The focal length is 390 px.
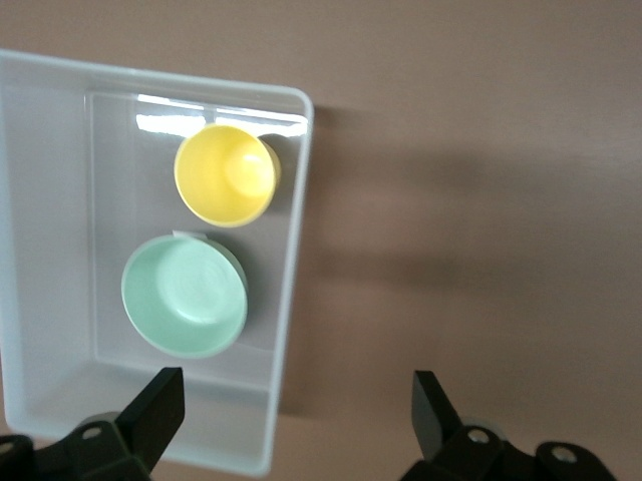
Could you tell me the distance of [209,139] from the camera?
12.16 inches

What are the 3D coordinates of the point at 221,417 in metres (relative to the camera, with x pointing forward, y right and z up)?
(0.405, -0.108, -0.181)

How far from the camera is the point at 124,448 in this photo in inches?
3.87

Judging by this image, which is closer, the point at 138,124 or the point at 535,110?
the point at 535,110

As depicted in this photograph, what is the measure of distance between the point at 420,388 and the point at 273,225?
27.3 cm

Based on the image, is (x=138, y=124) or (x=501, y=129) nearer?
(x=501, y=129)

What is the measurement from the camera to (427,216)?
14.53 inches

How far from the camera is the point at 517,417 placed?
1.351ft

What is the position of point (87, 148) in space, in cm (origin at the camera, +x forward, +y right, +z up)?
(38.1, -23.4, 9.5)

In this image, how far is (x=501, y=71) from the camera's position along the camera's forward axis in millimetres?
333

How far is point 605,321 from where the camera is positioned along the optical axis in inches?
14.89

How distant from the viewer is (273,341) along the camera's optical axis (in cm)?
41.6

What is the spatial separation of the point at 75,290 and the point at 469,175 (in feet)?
1.37

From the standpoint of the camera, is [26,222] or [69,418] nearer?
[26,222]

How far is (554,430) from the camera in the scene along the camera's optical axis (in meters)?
0.41

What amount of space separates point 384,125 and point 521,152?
125 millimetres

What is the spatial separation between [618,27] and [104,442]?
1.427 feet

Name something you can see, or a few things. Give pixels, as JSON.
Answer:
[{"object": "translucent plastic bin", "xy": [290, 252]}]
